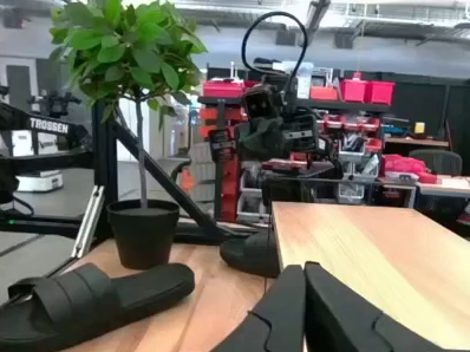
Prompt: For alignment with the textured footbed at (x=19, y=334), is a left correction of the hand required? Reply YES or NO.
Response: YES

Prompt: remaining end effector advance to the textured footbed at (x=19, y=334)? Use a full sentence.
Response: Counting only the direction the gripper points, the textured footbed at (x=19, y=334) is ahead of the jaw tips by 8.8 in.

